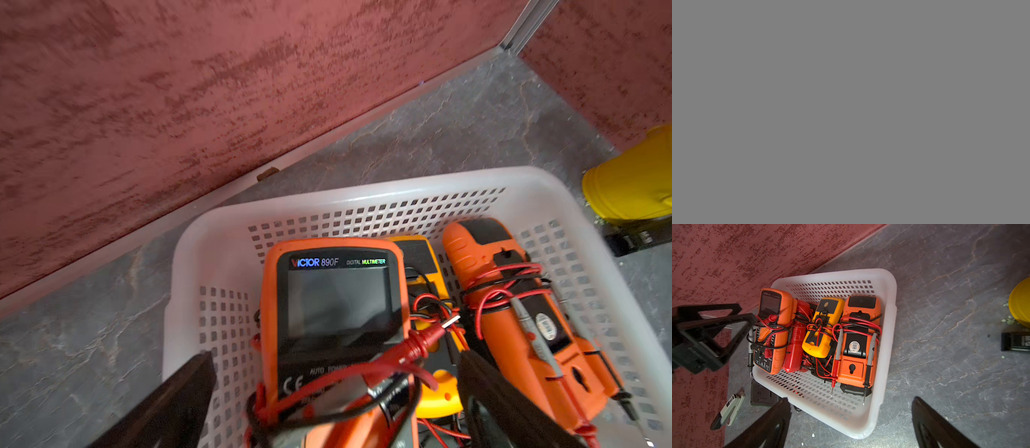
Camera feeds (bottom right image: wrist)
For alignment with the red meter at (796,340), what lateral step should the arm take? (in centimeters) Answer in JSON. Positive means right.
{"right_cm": -13.2}

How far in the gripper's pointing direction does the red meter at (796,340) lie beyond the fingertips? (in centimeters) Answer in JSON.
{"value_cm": 20.7}

